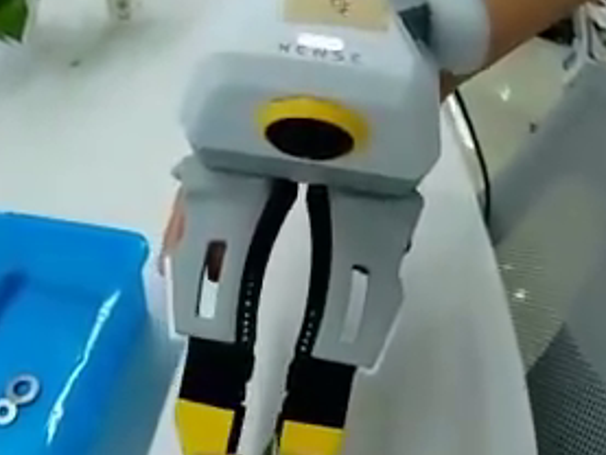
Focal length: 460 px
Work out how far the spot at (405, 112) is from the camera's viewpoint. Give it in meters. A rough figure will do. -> 0.11
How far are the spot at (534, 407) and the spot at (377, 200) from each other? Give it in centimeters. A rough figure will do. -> 23
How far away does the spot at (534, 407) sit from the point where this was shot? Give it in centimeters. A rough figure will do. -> 28
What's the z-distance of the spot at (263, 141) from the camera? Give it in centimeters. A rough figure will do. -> 12
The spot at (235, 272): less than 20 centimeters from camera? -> yes
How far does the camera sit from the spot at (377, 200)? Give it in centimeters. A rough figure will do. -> 16
